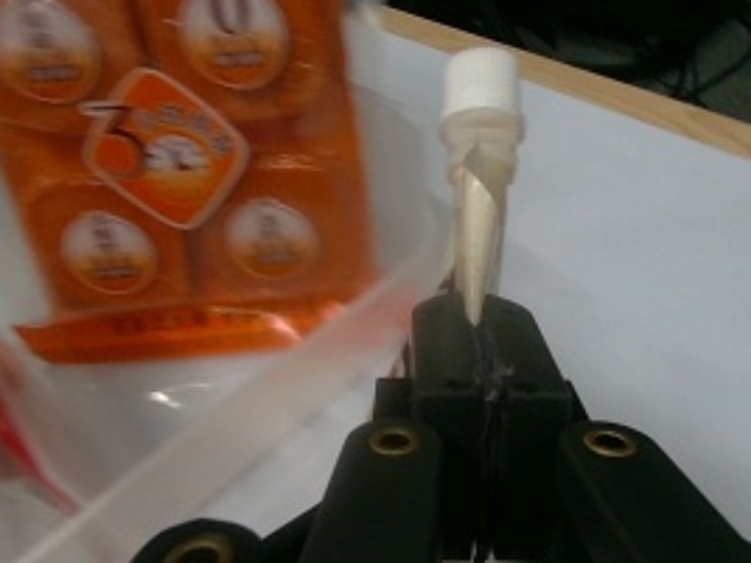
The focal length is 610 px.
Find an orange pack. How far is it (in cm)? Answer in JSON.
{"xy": [161, 93], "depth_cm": 22.1}
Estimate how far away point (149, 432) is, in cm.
26.2
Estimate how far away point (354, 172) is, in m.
0.251
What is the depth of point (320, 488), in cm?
23.4
